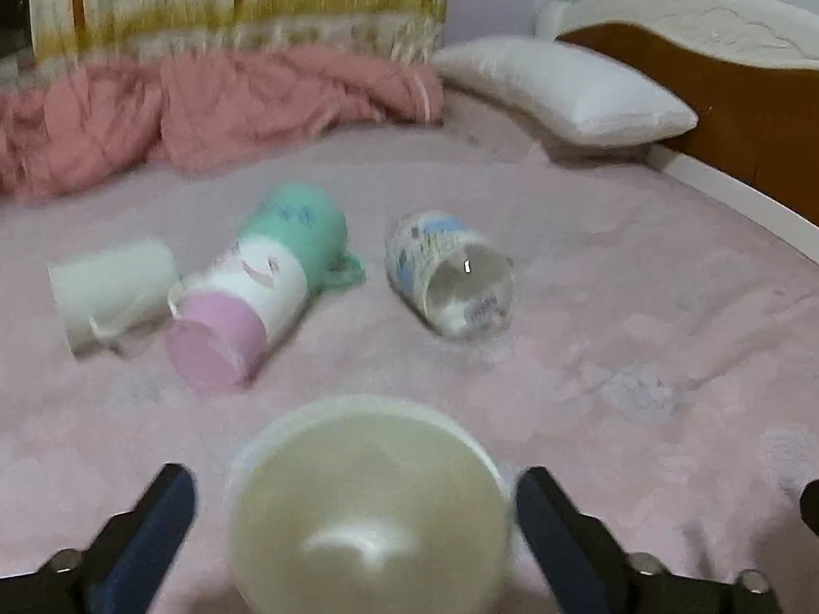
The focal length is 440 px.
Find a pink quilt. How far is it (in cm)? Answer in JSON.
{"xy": [683, 369], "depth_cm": 29.1}
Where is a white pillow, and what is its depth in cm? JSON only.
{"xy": [587, 96], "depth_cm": 66.8}
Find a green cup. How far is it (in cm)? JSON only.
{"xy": [299, 217], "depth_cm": 37.0}
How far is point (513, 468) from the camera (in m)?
0.236
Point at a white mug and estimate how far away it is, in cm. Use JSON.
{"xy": [111, 291], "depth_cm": 32.3}
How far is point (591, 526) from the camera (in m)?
0.076
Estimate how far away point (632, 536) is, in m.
0.184
